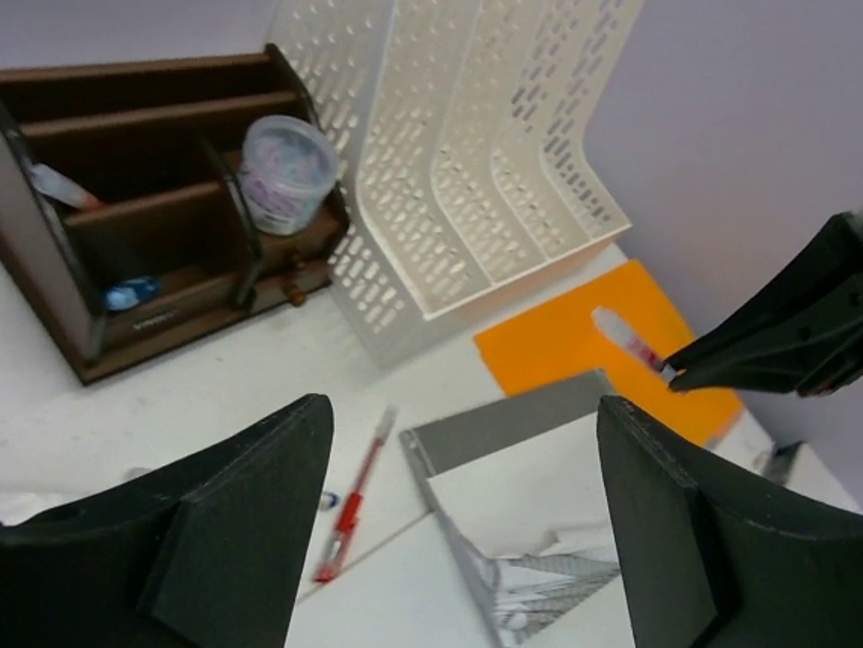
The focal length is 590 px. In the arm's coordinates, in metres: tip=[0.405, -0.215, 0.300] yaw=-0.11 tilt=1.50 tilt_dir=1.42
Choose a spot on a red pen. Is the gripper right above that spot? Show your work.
Red pen: at (336, 550)
Where the gripper would land: (225, 602)
Offset right in the picture ≈ 0.065 m
Offset up in the picture ≈ 0.039 m
Picture right, in the arm's axes = (cos(yaw), sin(yaw)) = (cos(-0.11), sin(-0.11)) = (0.994, -0.110)
Picture up, in the arm's axes = (-sin(yaw), cos(yaw)) = (0.110, 0.994)
Move = offset right · picture right + offset up · picture up = 0.065 · (0.994, -0.110) + 0.039 · (0.110, 0.994) = (0.069, 0.032) m
Goal = tip + move = (0.405, -0.215) + (0.069, 0.032) = (0.474, -0.183) m
Distance to move = √(0.069² + 0.032²) = 0.076 m
Lined up (within 0.02 m)? 0.076 ≥ 0.02, so no
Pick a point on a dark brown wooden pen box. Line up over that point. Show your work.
Dark brown wooden pen box: at (145, 133)
Where the gripper would land: (225, 602)
Offset right in the picture ≈ -0.124 m
Offset up in the picture ≈ 0.225 m
Picture right, in the arm's axes = (cos(yaw), sin(yaw)) = (cos(-0.11), sin(-0.11)) = (0.994, -0.110)
Picture up, in the arm's axes = (-sin(yaw), cos(yaw)) = (0.110, 0.994)
Move = offset right · picture right + offset up · picture up = -0.124 · (0.994, -0.110) + 0.225 · (0.110, 0.994) = (-0.099, 0.237) m
Goal = tip + move = (0.405, -0.215) + (-0.099, 0.237) = (0.306, 0.022) m
Distance to move = √((-0.099)² + 0.237²) = 0.257 m
Lined up before the move (within 0.02 m)? 0.257 ≥ 0.02, so no
